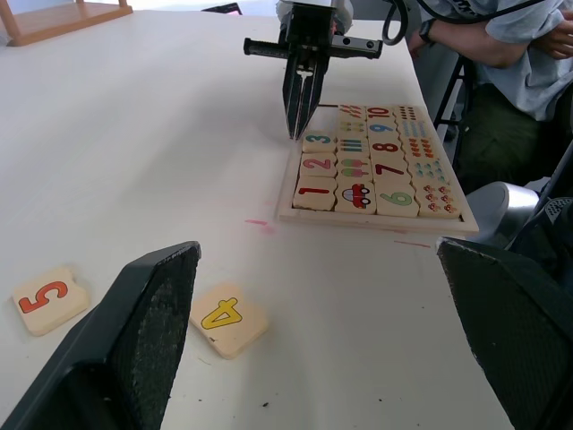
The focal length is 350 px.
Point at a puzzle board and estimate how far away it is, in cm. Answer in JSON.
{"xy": [369, 166], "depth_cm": 27.4}
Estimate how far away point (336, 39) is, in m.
0.287
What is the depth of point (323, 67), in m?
0.296
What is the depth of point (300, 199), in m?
0.240
